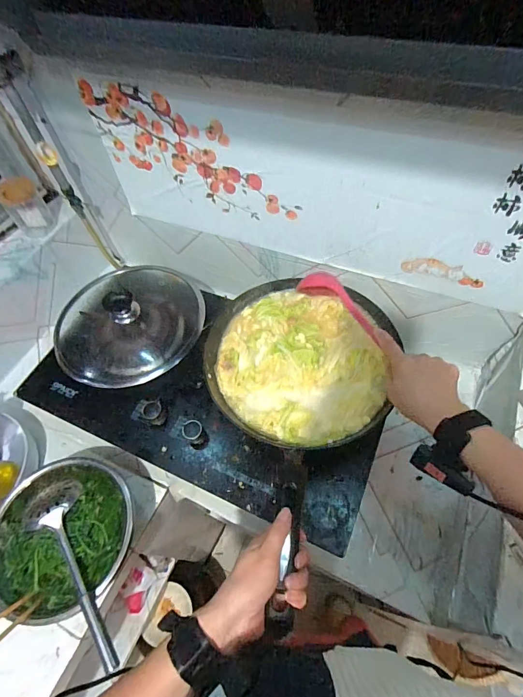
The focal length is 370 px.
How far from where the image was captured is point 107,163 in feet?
2.524

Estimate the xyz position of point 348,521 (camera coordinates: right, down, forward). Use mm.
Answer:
(139, 277, 585)

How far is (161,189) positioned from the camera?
76.3 centimetres

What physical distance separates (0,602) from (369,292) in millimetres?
814

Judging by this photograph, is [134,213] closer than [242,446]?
No

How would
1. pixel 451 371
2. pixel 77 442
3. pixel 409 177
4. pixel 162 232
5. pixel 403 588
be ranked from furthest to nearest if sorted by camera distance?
pixel 162 232
pixel 77 442
pixel 403 588
pixel 409 177
pixel 451 371

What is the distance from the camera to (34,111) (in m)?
0.716

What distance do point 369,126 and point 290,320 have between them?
0.306 meters

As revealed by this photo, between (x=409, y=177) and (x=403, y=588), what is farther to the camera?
(x=403, y=588)

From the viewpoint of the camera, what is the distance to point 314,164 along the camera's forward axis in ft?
1.918

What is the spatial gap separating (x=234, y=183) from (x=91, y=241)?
1.575 ft

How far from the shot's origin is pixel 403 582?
61.1cm

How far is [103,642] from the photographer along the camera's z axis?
20.62 inches

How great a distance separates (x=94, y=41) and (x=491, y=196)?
0.624m

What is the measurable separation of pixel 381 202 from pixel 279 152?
182 millimetres

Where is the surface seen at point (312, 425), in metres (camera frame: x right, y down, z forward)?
(0.075, 0.113, 0.538)

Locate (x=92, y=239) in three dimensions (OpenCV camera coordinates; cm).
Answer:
(-43.7, -28.1, 94.4)

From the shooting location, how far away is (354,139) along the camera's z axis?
20.79 inches

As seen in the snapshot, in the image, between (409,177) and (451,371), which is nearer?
(451,371)

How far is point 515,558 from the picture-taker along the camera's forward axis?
455 millimetres

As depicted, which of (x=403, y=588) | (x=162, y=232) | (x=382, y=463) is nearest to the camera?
(x=403, y=588)

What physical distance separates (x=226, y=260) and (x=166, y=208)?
17.3 cm

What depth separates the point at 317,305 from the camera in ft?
2.129
